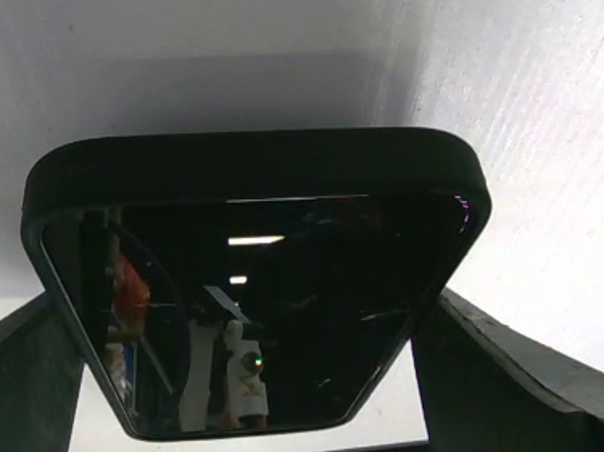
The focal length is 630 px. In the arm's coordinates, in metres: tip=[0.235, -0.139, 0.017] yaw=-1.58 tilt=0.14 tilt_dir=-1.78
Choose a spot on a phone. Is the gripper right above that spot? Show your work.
Phone: pixel (253, 171)
Spot straight below the gripper: (251, 291)
Error right in the picture ≈ -0.001 m
Error up in the picture ≈ 0.058 m
Picture right, in the arm's axes = (cos(yaw), sin(yaw)) = (cos(-1.58), sin(-1.58)) = (-0.009, -1.000)
Picture up, in the arm's axes = (-sin(yaw), cos(yaw)) = (1.000, -0.009)
Move = error right × picture right + error up × picture up = -0.001 × (-0.009, -1.000) + 0.058 × (1.000, -0.009) = (0.058, 0.000) m
New position = tip + move = (0.235, -0.139) + (0.058, 0.000) = (0.293, -0.139) m
Length of the move = √(0.058² + 0.000²) = 0.058 m
Lined up (within 0.02 m)? 0.058 ≥ 0.02, so no
